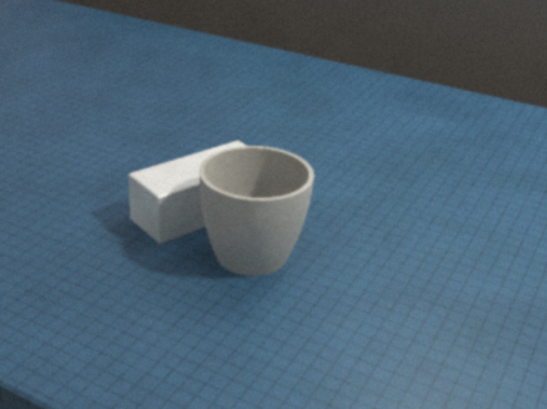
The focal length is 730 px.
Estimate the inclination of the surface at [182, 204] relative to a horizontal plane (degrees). 90
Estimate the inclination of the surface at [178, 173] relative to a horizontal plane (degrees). 0
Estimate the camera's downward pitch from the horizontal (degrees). 30
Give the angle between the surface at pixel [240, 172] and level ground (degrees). 84
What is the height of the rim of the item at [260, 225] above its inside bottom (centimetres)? 6
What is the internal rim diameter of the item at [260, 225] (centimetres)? 6
